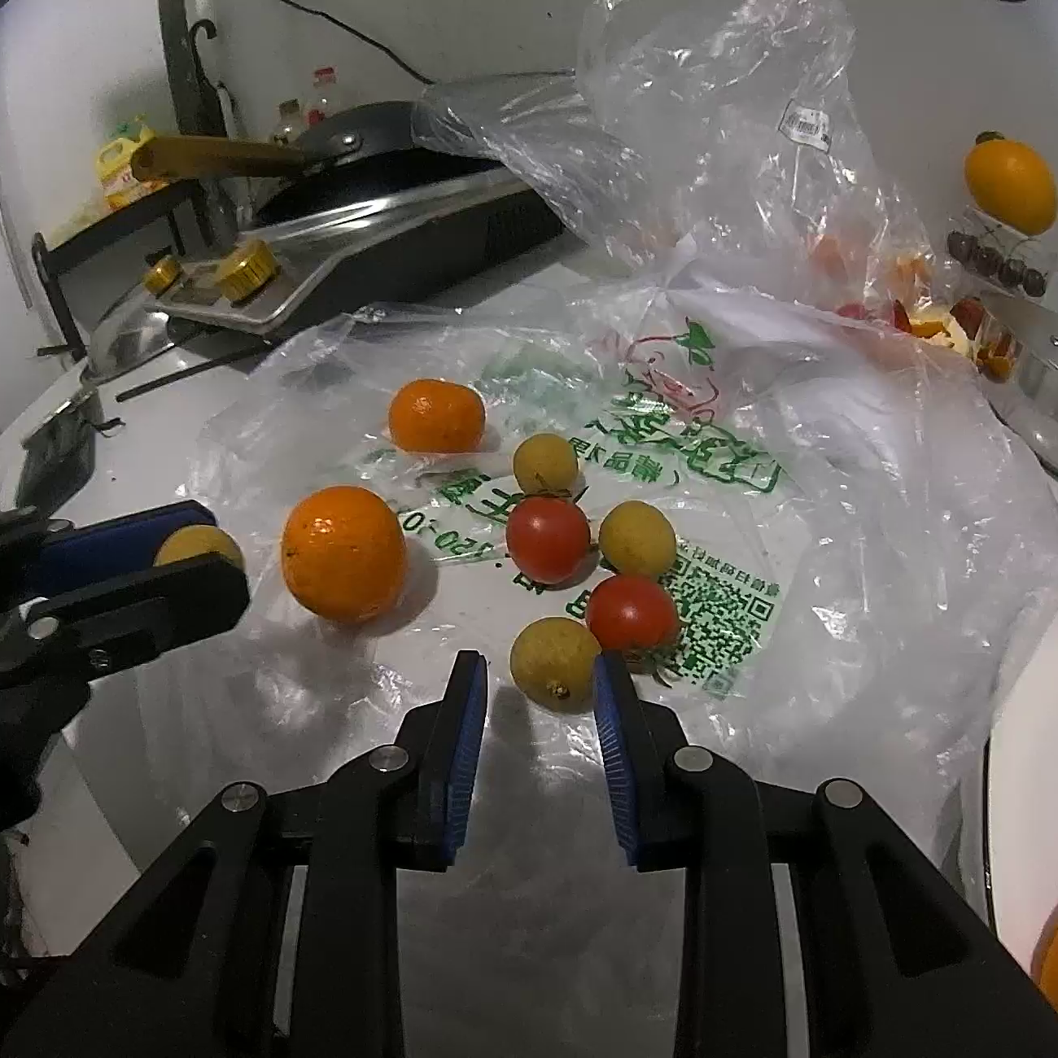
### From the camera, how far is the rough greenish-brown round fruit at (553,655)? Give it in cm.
12.9 cm.

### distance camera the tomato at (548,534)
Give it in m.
0.159 m.

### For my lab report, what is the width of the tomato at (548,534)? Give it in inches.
1.1 in.

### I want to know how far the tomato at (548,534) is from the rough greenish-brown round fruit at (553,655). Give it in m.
0.044 m.

